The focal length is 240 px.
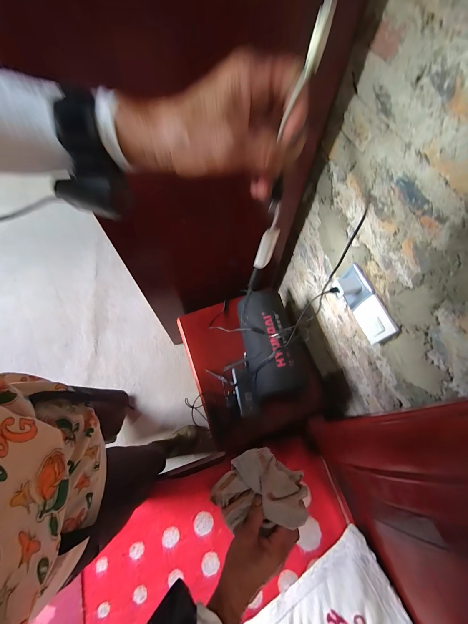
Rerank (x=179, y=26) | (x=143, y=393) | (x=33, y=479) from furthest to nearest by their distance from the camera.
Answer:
(x=143, y=393) → (x=179, y=26) → (x=33, y=479)

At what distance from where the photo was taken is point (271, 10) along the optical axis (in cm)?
29.0

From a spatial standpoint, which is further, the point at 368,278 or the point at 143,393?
the point at 143,393

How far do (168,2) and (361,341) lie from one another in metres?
0.68

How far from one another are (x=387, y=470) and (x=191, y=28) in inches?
27.35

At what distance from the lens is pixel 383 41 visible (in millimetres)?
388

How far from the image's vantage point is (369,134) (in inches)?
18.00

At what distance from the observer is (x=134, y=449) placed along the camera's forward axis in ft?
2.29

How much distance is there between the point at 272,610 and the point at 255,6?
40.43 inches

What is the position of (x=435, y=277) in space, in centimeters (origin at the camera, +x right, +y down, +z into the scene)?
(32.8, -5.7, 39.2)

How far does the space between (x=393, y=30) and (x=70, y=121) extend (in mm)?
500

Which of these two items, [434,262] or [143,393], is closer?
[434,262]

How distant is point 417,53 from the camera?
1.151 ft

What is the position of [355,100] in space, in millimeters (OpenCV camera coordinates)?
(234, -409, 466)

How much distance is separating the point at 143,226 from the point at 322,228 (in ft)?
1.72

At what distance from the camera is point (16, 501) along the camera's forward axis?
0.634 ft

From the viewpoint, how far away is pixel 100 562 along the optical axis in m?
0.58

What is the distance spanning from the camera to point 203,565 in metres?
0.58

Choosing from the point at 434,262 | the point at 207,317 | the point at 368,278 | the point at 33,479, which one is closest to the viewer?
the point at 33,479

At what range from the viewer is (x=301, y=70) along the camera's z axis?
16.9 cm

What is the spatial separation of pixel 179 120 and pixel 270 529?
50.0 cm

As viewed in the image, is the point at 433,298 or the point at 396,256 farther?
the point at 396,256

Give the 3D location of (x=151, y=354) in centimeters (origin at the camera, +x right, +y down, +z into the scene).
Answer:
(-43.6, 22.4, 127.7)
